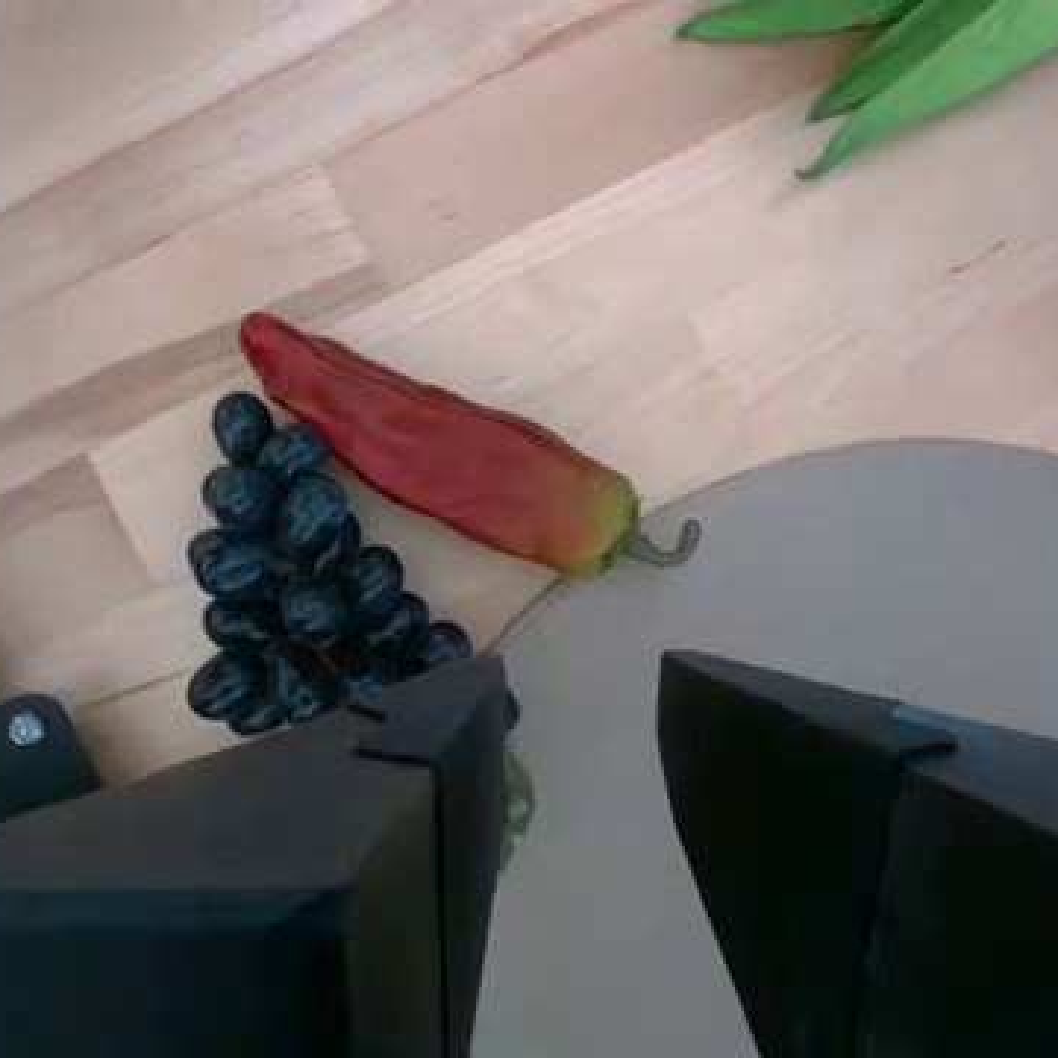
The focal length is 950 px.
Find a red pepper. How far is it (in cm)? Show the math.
Position in the image: (465, 465)
Opposite edges: (251, 360), (675, 563)
Size in pixels = √((675 - 251)² + (563 - 360)²) = 470 px
Physical size ≈ 14.3 cm
Depth = focal length · physical size / size in pixels = 950 · 14.3 / 470 = 28.9 cm
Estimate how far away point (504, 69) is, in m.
0.299
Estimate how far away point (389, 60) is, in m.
0.296
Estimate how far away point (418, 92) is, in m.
0.297
